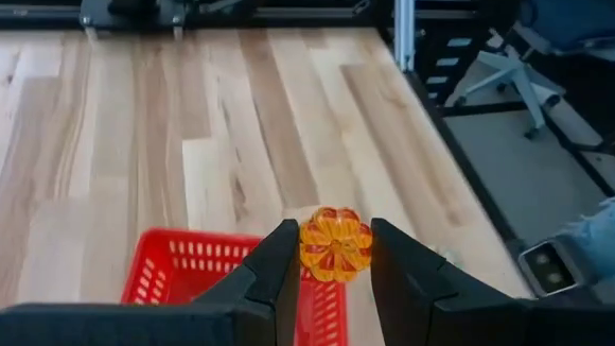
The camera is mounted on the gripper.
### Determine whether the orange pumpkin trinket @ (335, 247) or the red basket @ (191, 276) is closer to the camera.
The orange pumpkin trinket.

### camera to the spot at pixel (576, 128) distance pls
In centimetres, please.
184.7 centimetres.

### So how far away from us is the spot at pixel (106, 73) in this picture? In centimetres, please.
41.1 centimetres.

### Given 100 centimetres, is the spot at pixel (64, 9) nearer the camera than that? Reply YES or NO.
YES.

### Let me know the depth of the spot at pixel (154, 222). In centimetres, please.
31.5 centimetres.

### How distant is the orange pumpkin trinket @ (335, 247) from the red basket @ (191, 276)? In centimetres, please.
22.0 centimetres.

